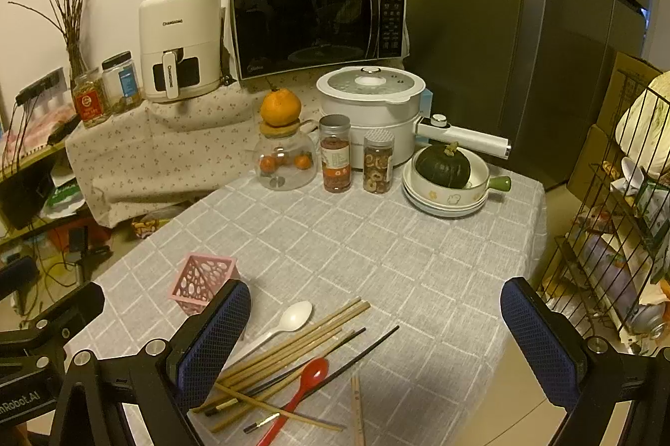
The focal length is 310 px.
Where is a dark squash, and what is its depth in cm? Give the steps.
Position in the image: (440, 164)
Edge pixels: (415, 169), (469, 163)
Size in the image = sqrt((469 - 415)**2 + (169 - 163)**2) = 54 px
Physical size ~ 9.9 cm
Distance = focal length * physical size / size in the image = 310 * 9.9 / 54 = 56.8 cm
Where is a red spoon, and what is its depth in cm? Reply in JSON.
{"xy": [315, 371], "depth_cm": 33.0}
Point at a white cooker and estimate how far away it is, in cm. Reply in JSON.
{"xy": [376, 96], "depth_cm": 56.4}
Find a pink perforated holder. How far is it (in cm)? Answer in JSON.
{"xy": [201, 276], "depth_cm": 37.1}
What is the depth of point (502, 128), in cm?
78.1
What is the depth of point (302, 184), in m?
0.633
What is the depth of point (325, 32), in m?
0.682
